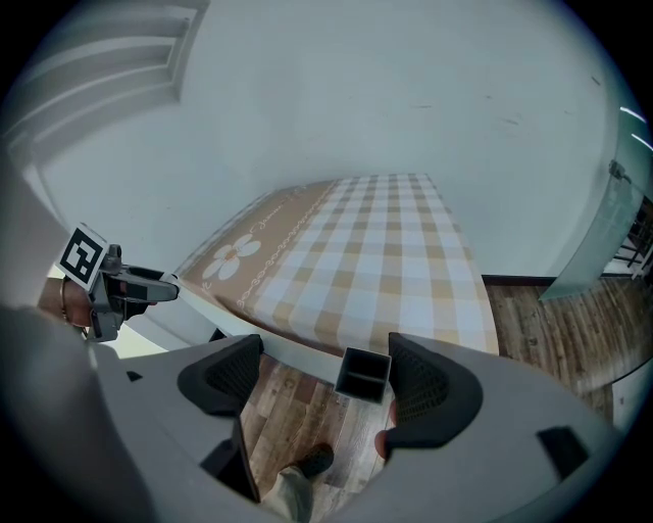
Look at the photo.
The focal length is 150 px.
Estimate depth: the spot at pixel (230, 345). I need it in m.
0.07 meters.

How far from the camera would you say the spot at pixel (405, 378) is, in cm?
7 centimeters.

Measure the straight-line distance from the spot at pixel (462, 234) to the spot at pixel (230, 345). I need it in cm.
36 centimeters.

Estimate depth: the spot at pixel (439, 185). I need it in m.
0.54 meters.

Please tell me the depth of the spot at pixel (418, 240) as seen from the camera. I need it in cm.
25 centimeters.

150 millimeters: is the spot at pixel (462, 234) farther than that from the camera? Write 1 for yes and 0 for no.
1

